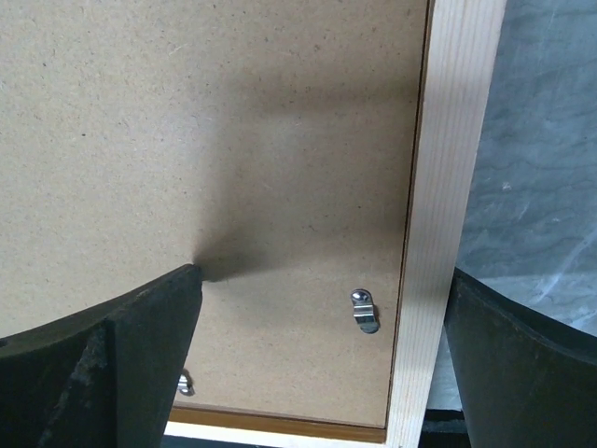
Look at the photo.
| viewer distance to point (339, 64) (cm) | 10.6 |
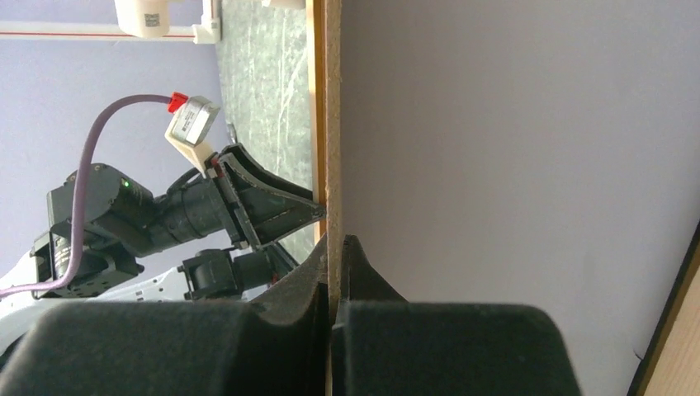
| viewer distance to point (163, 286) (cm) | 54.6 |
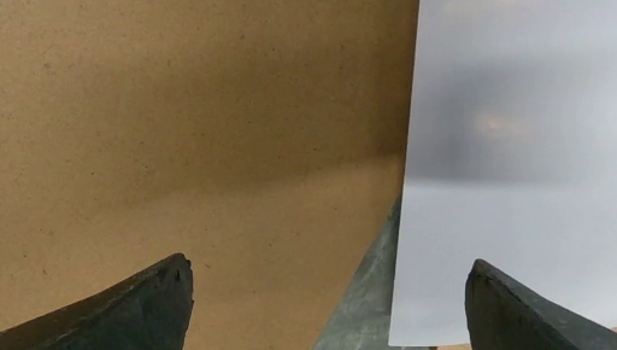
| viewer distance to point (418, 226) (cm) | 22.2 |
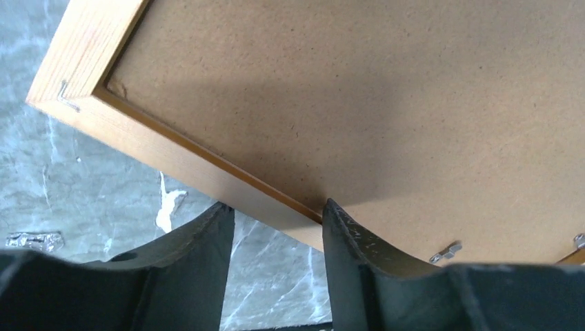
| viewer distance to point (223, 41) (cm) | 10.5 |
